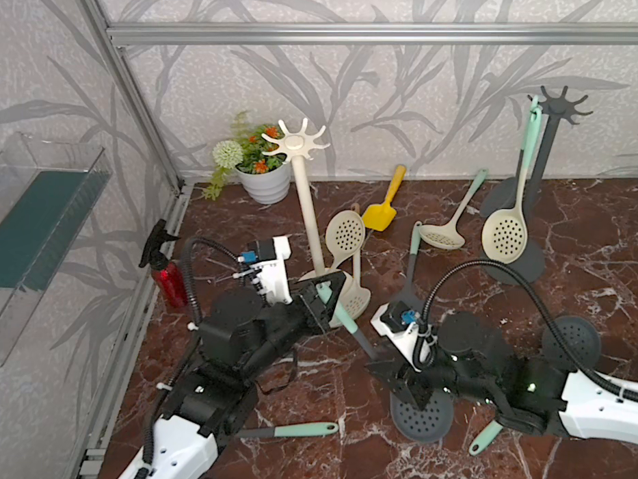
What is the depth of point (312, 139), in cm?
72.8
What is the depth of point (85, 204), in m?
0.719
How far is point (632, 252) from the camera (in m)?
1.098
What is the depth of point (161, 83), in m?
1.059
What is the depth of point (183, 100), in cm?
109.3
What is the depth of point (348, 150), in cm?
121.0
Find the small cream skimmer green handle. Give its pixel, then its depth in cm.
(447, 235), 111.4 cm
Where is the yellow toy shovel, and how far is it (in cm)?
(377, 217), 114.9 cm
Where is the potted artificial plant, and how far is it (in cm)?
(262, 177), 109.1 cm
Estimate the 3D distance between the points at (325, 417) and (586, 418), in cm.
48.6
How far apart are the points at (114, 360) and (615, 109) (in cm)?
117.3
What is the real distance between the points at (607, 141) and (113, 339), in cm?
116.9
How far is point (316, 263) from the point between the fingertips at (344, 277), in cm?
19.4
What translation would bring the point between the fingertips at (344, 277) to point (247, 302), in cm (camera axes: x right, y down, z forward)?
-9.2, 1.0, -17.1
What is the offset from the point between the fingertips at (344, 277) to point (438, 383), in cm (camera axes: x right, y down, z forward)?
13.0, 12.5, -9.7
